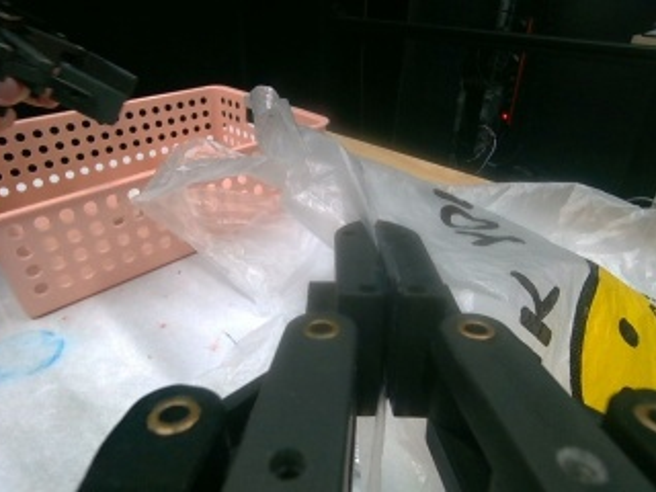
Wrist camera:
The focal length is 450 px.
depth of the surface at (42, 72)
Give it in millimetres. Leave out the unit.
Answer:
266
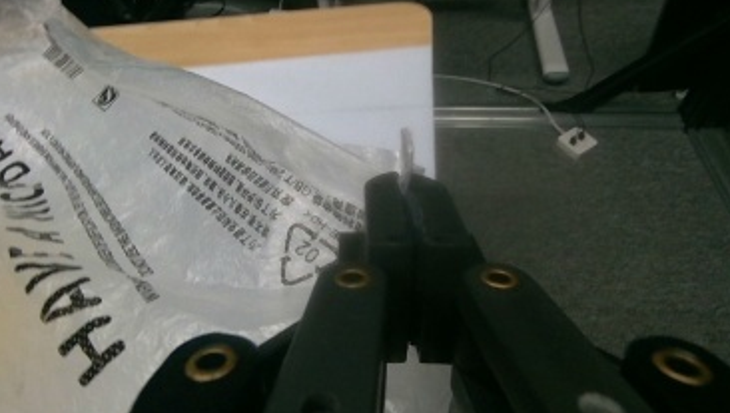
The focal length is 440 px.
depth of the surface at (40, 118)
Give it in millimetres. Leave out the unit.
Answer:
201
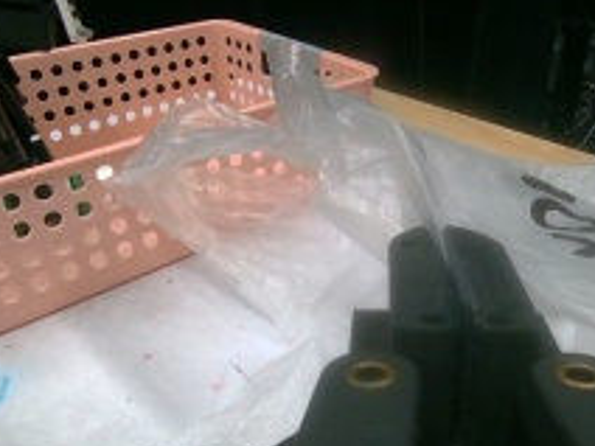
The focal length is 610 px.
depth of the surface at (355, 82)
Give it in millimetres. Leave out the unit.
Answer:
403
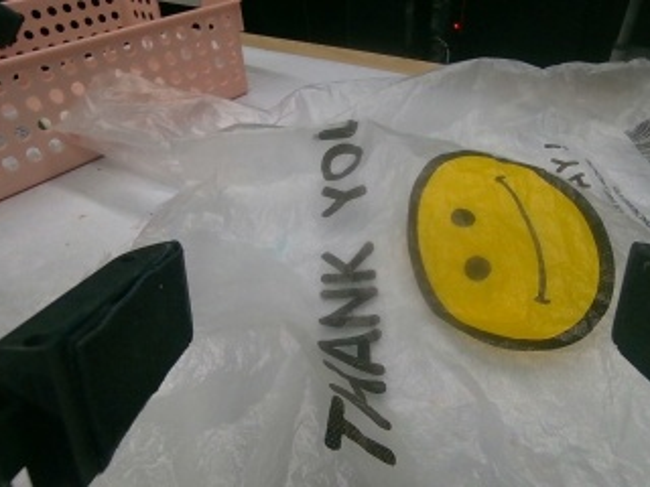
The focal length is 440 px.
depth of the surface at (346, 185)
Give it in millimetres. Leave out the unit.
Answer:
259
